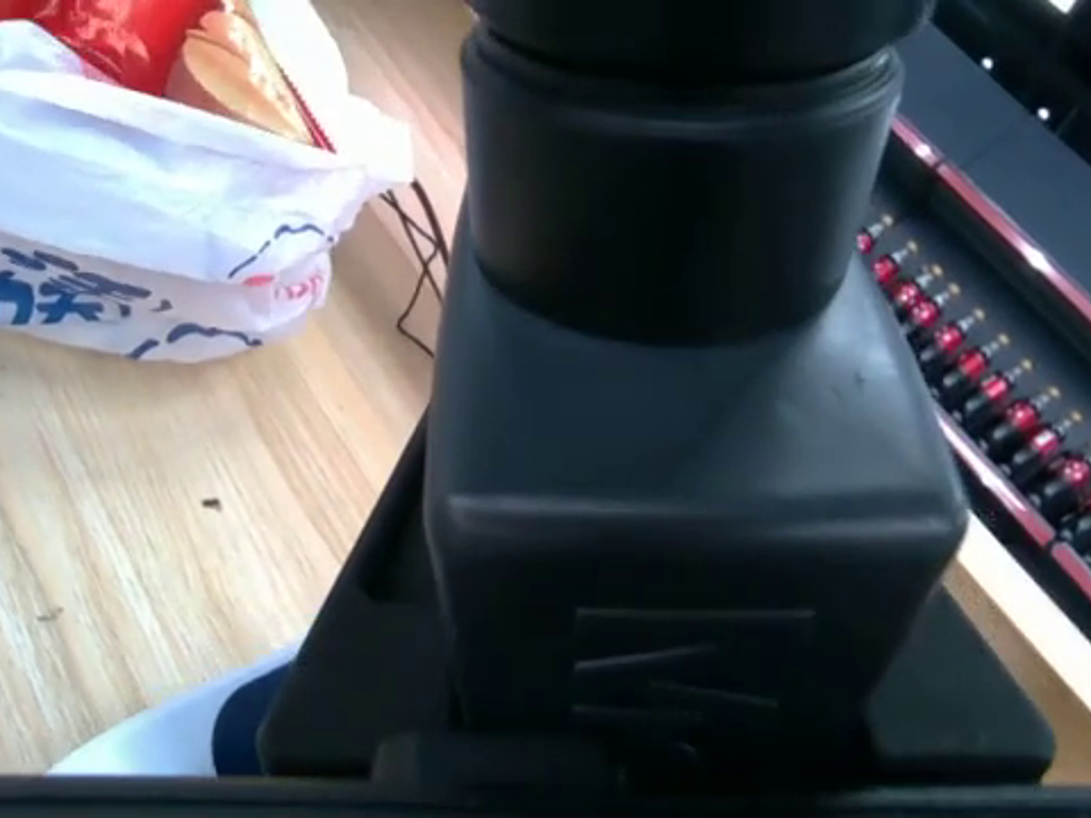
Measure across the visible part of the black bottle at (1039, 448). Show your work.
Physical span ≈ 19.1 cm
Edge pixels: (1011, 480), (1073, 412)
Span in the image = √((1073 − 1011)² + (480 − 412)²) = 92 px
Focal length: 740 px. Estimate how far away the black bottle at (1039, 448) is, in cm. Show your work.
Depth = focal length × physical span ÷ span in the image = 740 × 19.1 ÷ 92 = 153.6 cm
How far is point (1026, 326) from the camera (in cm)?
162.1
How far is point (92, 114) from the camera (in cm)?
16.4
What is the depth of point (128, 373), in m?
0.236
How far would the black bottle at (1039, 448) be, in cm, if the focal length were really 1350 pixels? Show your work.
Depth = focal length × physical span ÷ span in the image = 1350 × 19.1 ÷ 92 = 280.3 cm
